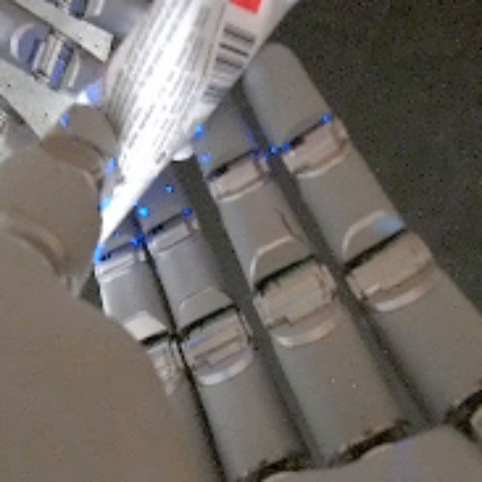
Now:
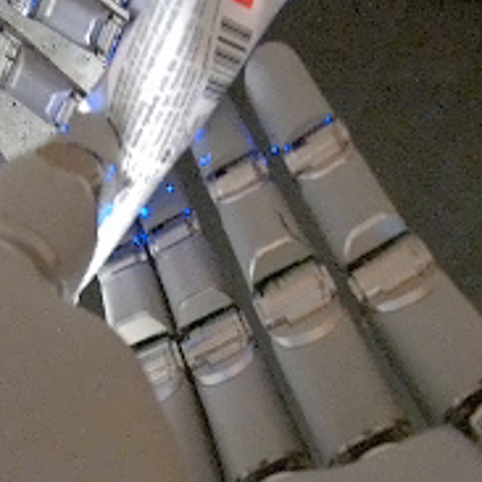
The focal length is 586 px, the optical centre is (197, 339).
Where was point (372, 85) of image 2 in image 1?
[365, 58]
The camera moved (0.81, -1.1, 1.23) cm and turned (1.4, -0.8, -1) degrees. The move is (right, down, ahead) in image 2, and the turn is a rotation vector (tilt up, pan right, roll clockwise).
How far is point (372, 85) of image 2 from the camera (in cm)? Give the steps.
Match in image 1: (365, 58)
Lens distortion: small, but non-square pixels can throw off triangulation
Estimated depth ~ 53.7 cm
